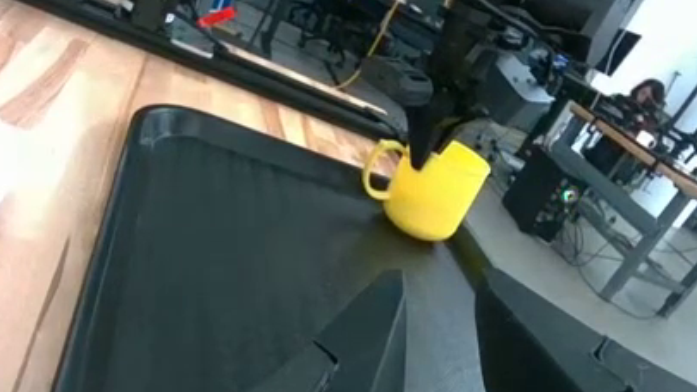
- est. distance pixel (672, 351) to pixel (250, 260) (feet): 10
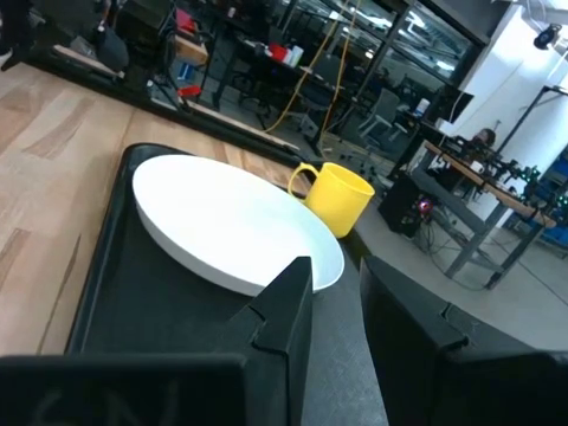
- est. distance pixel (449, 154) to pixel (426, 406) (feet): 11
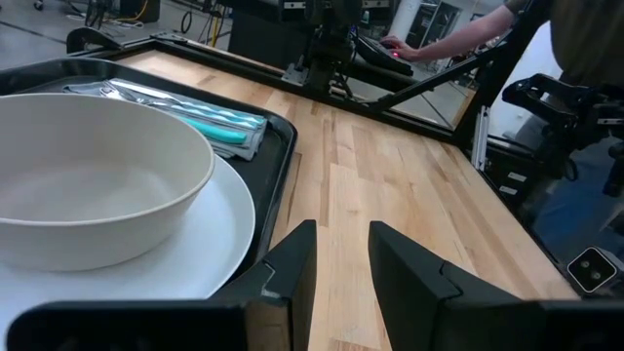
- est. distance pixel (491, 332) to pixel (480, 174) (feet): 2
